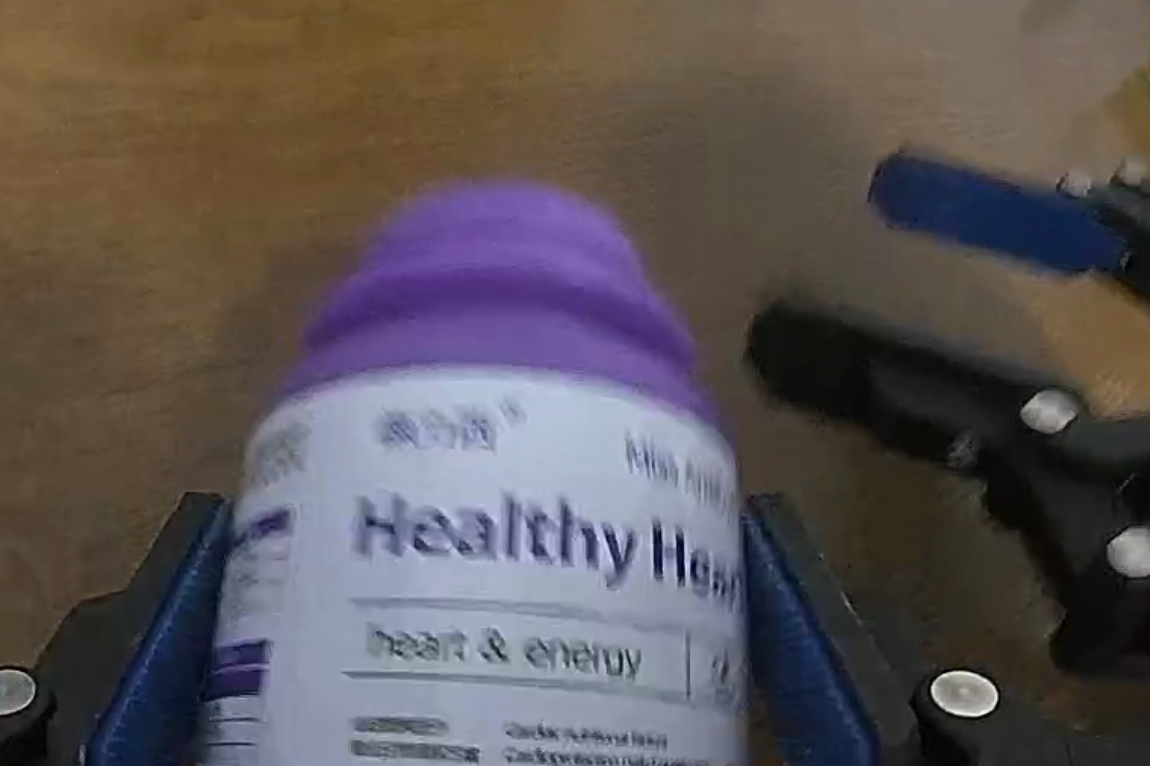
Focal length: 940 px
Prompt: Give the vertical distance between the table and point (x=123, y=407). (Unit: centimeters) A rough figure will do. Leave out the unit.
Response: 0

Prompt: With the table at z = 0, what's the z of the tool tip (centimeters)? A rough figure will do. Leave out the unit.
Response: 2

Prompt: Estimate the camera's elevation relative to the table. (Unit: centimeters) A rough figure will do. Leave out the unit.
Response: 14

